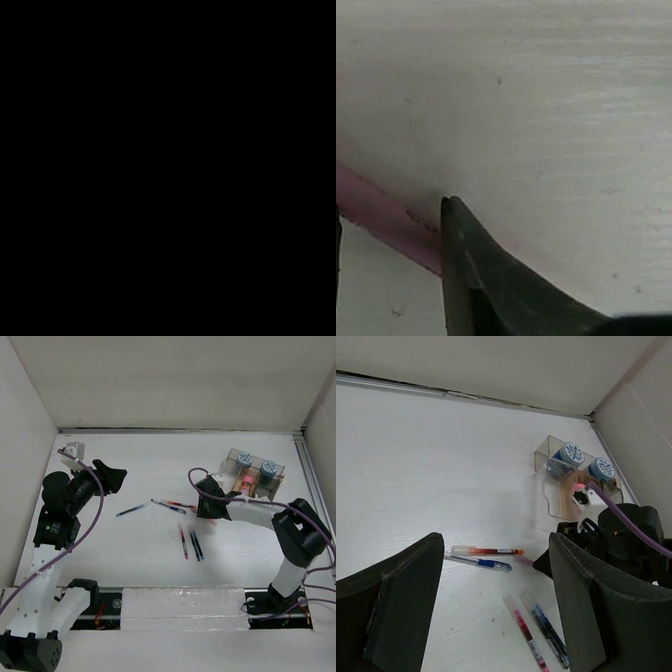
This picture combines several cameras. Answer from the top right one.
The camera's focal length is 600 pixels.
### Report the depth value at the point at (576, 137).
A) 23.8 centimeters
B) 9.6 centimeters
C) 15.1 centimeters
C

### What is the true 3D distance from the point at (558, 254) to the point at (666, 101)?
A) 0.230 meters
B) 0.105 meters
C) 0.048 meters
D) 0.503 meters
C

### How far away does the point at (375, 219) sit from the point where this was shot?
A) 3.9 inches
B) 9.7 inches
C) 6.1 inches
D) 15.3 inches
C

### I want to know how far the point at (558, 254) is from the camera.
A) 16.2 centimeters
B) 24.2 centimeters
A

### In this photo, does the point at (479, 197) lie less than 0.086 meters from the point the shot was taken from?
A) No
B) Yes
A

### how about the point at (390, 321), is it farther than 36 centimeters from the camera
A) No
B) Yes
A

